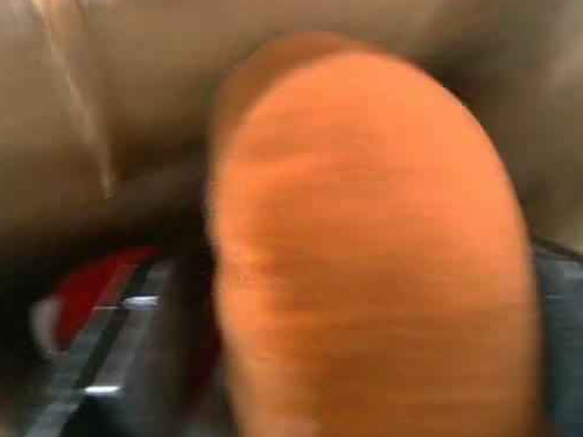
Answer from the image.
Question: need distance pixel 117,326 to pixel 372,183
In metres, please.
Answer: My estimate is 0.043 meters.

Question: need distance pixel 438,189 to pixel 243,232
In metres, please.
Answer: My estimate is 0.028 meters.

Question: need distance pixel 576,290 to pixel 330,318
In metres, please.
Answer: My estimate is 0.040 meters.

